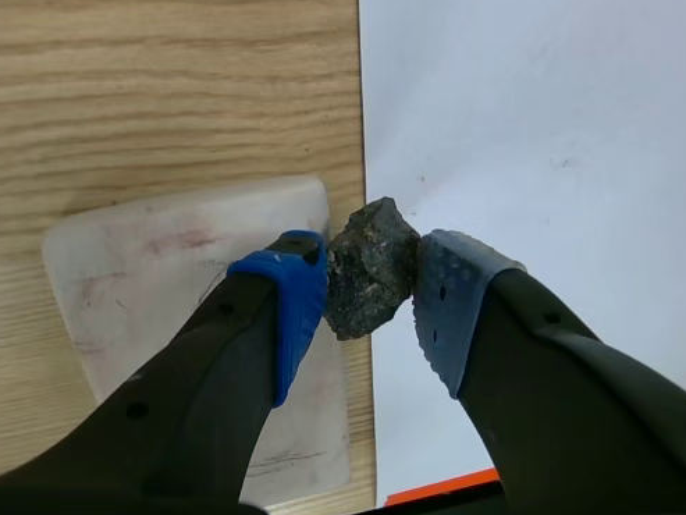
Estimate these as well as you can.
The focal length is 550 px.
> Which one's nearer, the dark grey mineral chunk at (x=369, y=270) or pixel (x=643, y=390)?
Pixel (x=643, y=390)
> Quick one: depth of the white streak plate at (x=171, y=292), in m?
0.115 m
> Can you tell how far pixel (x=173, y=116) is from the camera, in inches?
4.4 in
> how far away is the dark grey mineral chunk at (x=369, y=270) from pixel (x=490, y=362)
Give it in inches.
1.4 in
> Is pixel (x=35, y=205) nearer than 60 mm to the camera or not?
No
